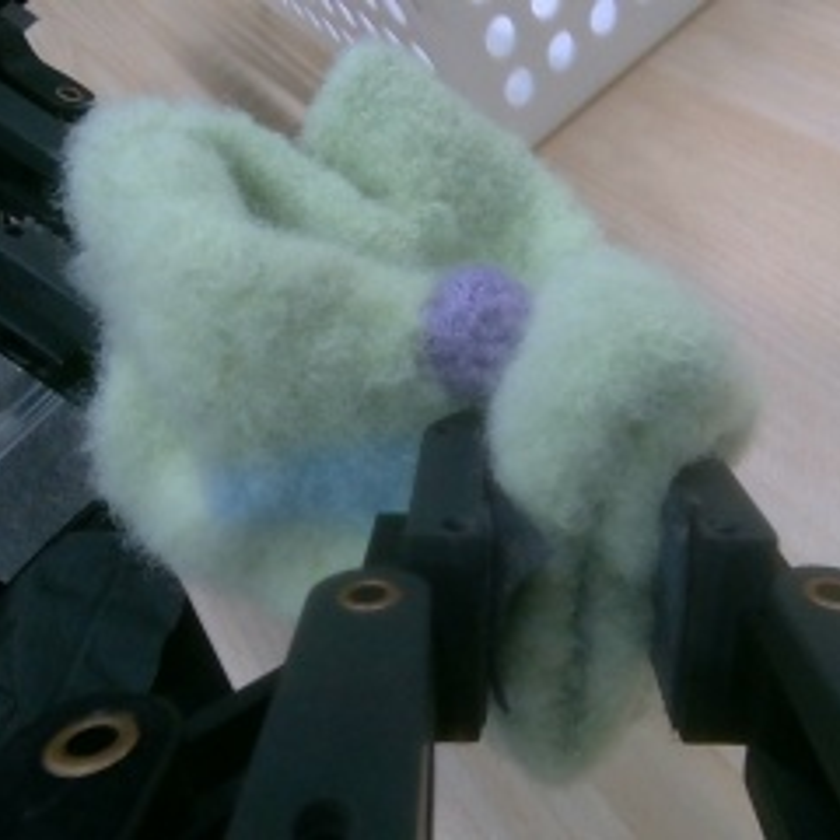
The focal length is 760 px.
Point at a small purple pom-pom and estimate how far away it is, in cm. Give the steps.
Location: (477, 323)
Opposite edges: (441, 380), (501, 269)
Apparent size = √((501 - 441)² + (380 - 269)²) = 126 px
Actual size ≈ 1.4 cm
Distance = focal length × actual size / apparent size = 760 × 1.4 / 126 = 8.4 cm
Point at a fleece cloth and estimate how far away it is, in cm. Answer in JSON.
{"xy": [323, 295], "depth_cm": 8.3}
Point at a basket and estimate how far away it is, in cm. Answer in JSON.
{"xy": [533, 54], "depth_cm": 19.6}
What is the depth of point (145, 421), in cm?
9.3
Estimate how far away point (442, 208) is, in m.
0.088
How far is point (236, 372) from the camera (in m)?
0.085
